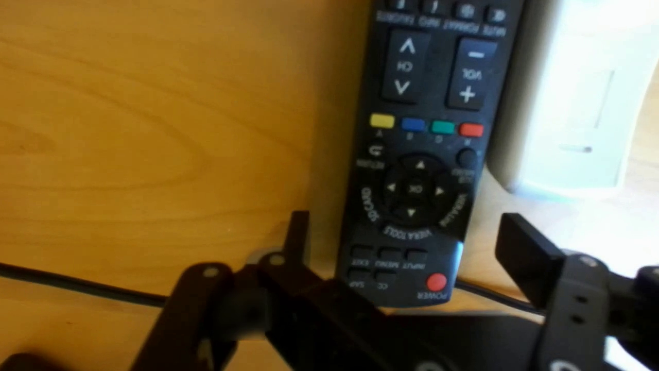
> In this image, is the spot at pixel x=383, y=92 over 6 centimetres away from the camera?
Yes
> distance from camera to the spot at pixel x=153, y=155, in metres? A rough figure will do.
Looks like 0.15 metres.
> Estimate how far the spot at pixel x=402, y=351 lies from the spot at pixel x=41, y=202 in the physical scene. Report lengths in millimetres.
About 159 millimetres.
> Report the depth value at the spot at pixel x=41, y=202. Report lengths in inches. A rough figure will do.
6 inches.
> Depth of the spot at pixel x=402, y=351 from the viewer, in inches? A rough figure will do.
Maybe 3 inches.
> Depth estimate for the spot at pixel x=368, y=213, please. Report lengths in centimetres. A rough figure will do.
It's roughly 14 centimetres from the lens.
